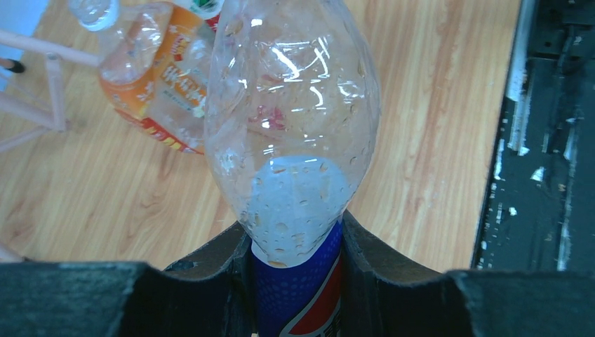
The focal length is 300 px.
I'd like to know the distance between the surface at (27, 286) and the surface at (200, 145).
315mm
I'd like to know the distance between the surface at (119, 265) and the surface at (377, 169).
308mm
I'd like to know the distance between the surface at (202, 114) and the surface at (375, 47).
215mm
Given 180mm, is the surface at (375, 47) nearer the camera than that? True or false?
false
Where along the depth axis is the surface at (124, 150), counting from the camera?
403mm
